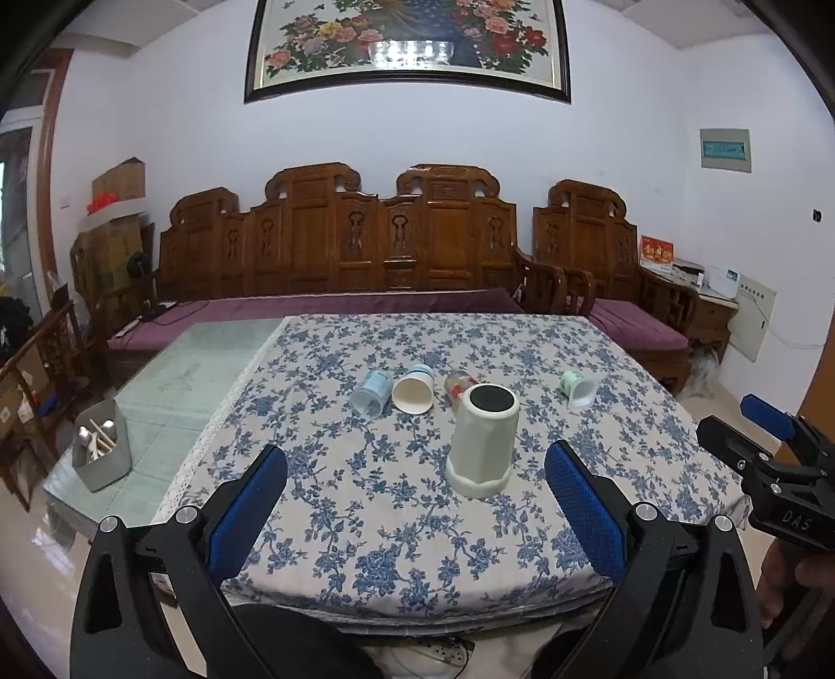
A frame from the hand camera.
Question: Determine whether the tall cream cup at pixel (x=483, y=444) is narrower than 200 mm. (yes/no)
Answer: yes

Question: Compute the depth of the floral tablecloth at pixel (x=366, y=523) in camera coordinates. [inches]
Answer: around 14.0 in

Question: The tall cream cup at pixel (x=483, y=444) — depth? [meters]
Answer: around 0.355 m

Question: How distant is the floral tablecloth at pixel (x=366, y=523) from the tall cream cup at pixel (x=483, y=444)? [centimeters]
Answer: around 17.5 cm

